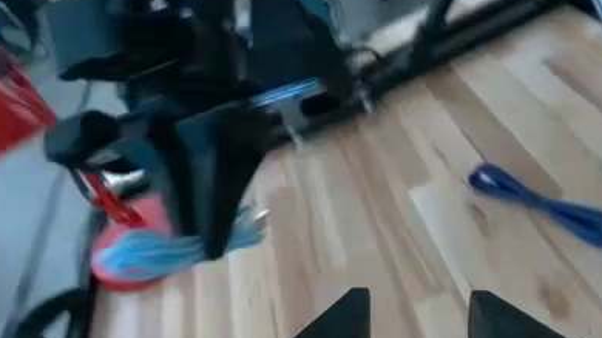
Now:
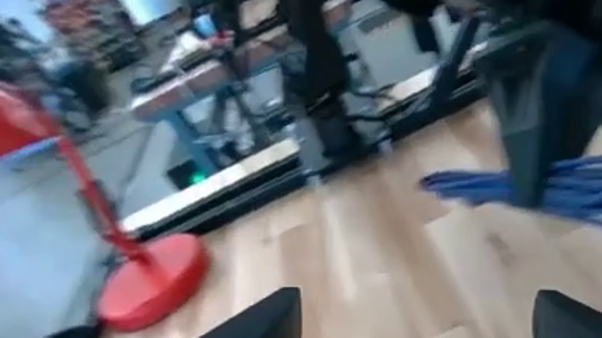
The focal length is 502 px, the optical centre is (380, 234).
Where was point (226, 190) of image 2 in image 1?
hidden
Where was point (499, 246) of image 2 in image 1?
[477, 215]
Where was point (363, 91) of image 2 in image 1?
[342, 43]
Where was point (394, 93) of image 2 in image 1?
[372, 44]
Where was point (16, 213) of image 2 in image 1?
out of view
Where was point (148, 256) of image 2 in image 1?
[138, 219]
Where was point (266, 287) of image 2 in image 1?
[257, 250]
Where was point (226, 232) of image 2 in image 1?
hidden
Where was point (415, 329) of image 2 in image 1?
[403, 295]
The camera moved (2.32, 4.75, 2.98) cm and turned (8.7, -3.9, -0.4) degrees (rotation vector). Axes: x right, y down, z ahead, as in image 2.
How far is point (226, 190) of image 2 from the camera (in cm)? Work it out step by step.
In image 1: hidden, so can't triangulate
Depth: about 78.1 cm
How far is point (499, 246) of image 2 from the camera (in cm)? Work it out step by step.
In image 1: (477, 215)
Lens distortion: small
Corrected for the turn = (477, 215) rotated by (-8.7, 3.9, 0.4) degrees = (514, 293)
Disparity in y = 293 - 246 = 47 px
Pixels from centre = 293 - 234 = 59 px
Depth = (focal length * move down - pixels from centre * move ahead) / disparity = (502 * 4.75 - 59 * 2.98) / 47 = (2384.5 - 175.82) / 47 = 2208.68 / 47 = 47.0 cm
